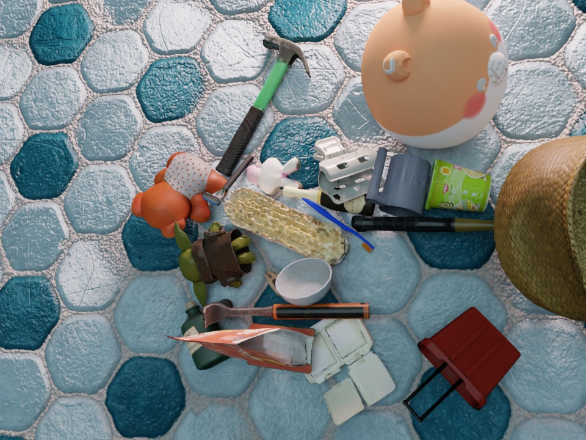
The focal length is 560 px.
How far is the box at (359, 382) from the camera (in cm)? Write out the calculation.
Edge pixels: (318, 322), (370, 405)
Actual size ≈ 18.2 cm
Size in the image = √((370 - 318)² + (405 - 322)²) = 98 px
Distance = focal length × actual size / size in the image = 560 × 18.2 / 98 = 104.0 cm
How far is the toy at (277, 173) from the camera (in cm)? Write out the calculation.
Edge pixels: (246, 169), (298, 169)
Actual size ≈ 10.6 cm
Size in the image = 298 - 246 = 52 px
Distance = focal length × actual size / size in the image = 560 × 10.6 / 52 = 114.2 cm
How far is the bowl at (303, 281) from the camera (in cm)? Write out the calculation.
Edge pixels: (275, 281), (330, 281)
Actual size ≈ 10.2 cm
Size in the image = 330 - 275 = 55 px
Distance = focal length × actual size / size in the image = 560 × 10.2 / 55 = 103.9 cm
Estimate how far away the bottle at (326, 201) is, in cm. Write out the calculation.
Edge pixels: (281, 192), (375, 207)
Actual size ≈ 18.7 cm
Size in the image = √((375 - 281)² + (207 - 192)²) = 95 px
Distance = focal length × actual size / size in the image = 560 × 18.7 / 95 = 110.2 cm
